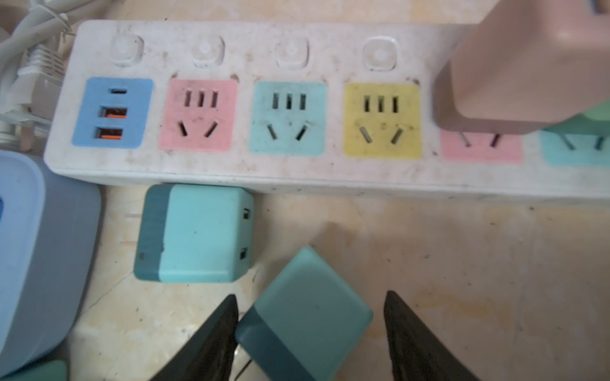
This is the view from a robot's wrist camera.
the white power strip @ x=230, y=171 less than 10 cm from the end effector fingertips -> Yes
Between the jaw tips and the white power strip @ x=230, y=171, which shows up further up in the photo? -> The white power strip @ x=230, y=171
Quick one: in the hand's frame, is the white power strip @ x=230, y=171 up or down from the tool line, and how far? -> 2.0 in up
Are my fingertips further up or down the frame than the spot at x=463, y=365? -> Up
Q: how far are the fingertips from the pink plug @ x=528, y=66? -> 4.2 in
